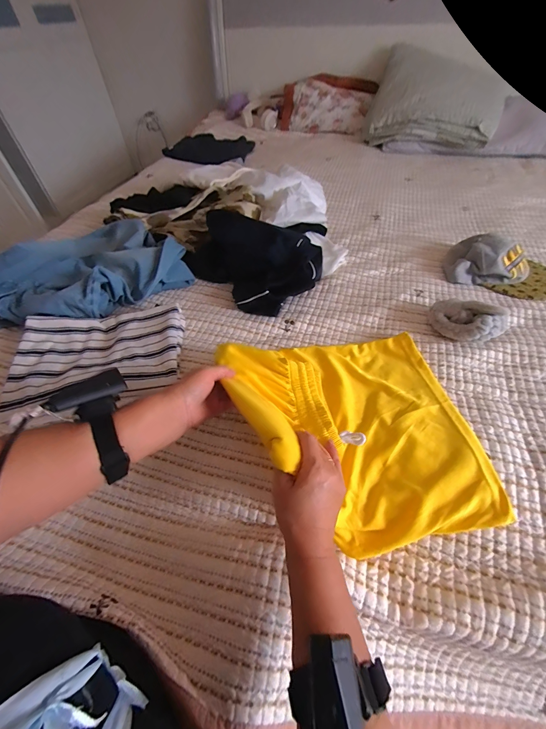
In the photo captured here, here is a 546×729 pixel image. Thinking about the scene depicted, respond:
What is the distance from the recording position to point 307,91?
4.688 feet

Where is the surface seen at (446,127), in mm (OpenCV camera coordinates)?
(739, -1005, 1227)

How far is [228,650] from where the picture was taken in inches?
12.41

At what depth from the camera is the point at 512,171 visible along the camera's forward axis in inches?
45.42

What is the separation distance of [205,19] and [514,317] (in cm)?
251.1

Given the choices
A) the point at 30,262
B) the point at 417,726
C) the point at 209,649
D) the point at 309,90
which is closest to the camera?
the point at 209,649

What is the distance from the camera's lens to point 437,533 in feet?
1.228

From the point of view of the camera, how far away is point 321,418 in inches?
16.28

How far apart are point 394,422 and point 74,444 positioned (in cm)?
41.6

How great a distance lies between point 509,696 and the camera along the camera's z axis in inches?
14.63

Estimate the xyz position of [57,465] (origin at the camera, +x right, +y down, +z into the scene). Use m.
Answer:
(-0.208, 0.097, 0.278)

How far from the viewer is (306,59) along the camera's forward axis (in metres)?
1.653

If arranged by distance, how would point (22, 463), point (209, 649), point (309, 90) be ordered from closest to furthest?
point (22, 463)
point (209, 649)
point (309, 90)

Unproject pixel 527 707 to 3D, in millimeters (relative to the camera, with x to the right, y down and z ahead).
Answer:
(328, 442, 373)

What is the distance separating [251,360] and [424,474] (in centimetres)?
29.7

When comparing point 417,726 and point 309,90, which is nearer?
point 417,726

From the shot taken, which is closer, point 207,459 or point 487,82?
point 207,459

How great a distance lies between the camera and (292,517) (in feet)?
0.954

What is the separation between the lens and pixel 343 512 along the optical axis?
1.219ft

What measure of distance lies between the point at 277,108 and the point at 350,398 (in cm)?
176.6

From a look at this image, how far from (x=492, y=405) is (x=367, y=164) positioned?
1.228 metres

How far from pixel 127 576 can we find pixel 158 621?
2.89 inches

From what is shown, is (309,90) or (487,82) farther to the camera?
(309,90)
